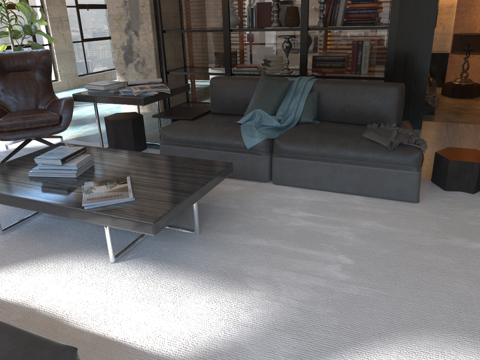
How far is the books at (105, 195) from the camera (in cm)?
228.1
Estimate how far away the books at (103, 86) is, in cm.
394.7
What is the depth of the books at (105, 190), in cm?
228.5
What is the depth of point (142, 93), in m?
3.78
